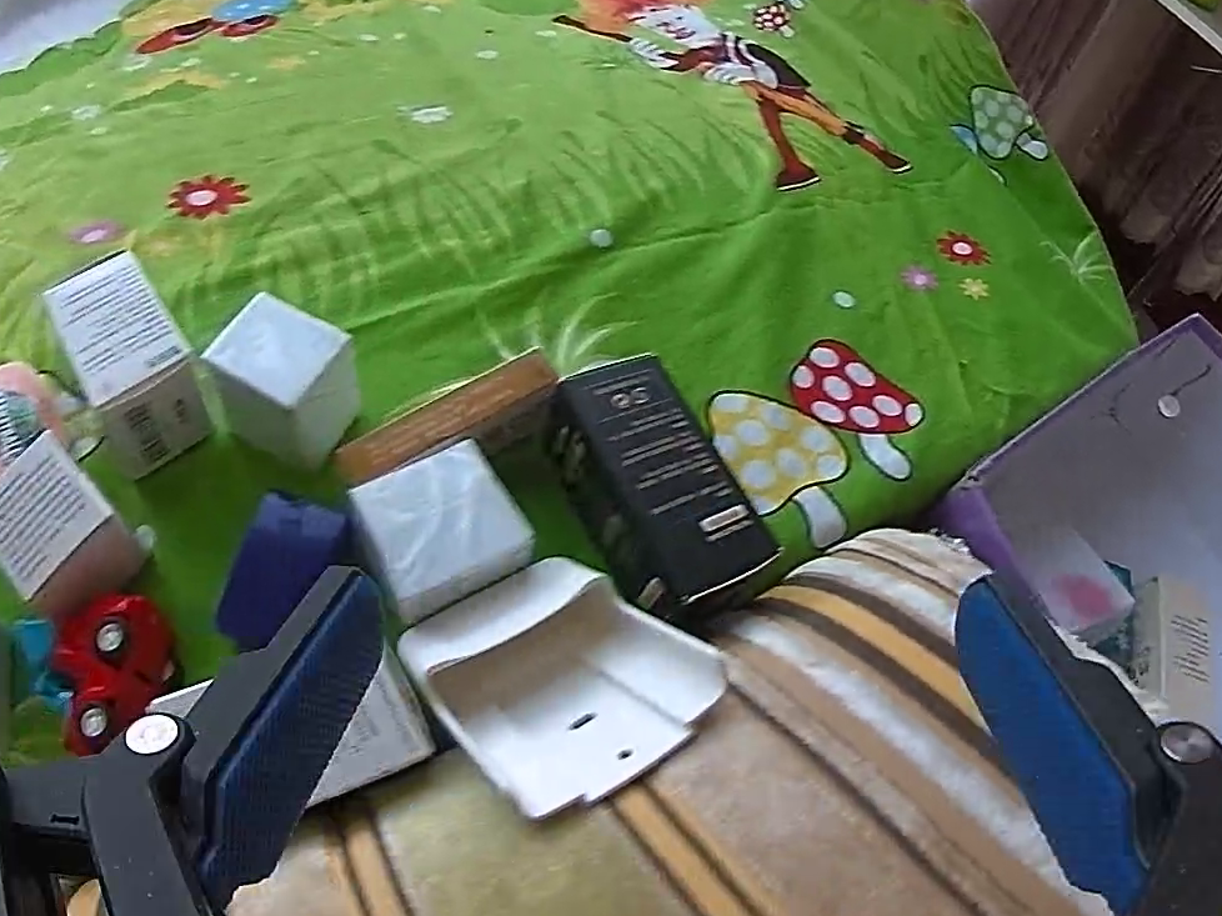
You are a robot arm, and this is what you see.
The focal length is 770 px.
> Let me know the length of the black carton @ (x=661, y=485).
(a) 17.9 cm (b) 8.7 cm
(b) 8.7 cm
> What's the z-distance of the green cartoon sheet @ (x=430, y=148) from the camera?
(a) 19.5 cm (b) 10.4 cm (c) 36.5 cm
(c) 36.5 cm
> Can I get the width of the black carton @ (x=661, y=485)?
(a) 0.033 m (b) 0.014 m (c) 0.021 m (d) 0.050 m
(d) 0.050 m
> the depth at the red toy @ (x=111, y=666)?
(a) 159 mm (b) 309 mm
(a) 159 mm
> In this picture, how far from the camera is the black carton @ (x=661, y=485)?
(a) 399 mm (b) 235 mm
(b) 235 mm
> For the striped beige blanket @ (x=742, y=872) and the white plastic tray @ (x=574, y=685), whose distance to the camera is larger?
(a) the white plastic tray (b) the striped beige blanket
(a) the white plastic tray
